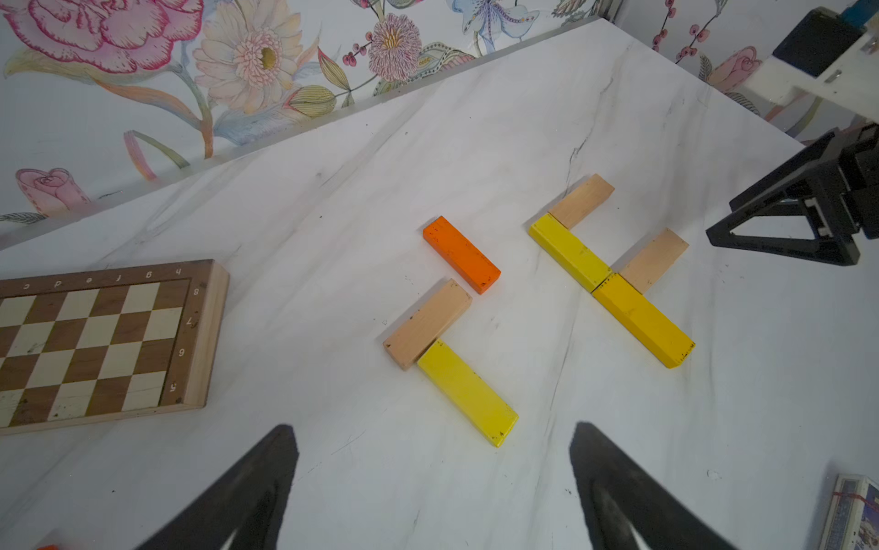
the beige plank at (410, 340) major axis length - 9 cm
width of the yellow plank at (490, 413) in scene - 3 cm
width of the beige plank at (410, 340) in scene - 3 cm
the chequered board at (93, 346) depth estimate - 25 cm
